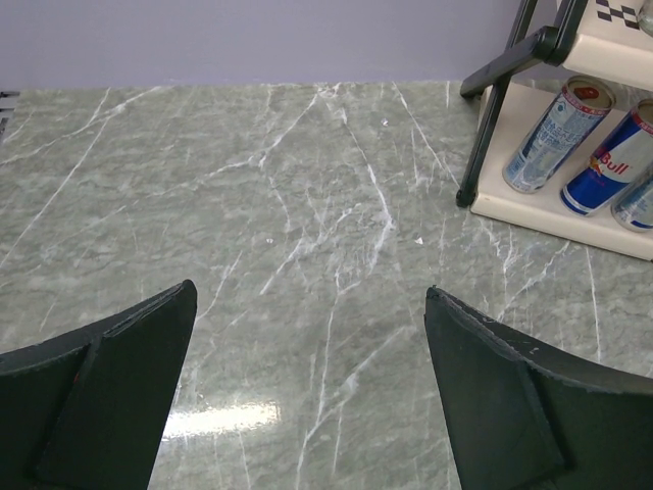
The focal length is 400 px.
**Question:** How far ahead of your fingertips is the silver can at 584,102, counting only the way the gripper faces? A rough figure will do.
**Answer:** approximately 279 millimetres

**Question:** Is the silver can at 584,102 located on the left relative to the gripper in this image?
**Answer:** no

